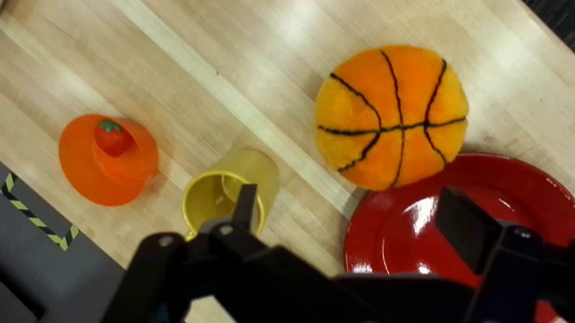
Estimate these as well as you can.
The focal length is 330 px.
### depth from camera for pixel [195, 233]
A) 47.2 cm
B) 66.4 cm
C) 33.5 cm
C)

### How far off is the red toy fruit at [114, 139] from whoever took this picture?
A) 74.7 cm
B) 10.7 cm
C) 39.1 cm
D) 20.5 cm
C)

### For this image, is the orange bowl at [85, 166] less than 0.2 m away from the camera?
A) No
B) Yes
A)

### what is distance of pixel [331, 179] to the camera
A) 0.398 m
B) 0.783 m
A)

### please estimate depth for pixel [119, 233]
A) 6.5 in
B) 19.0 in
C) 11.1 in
B)

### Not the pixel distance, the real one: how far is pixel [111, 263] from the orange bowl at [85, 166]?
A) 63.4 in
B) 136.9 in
A)

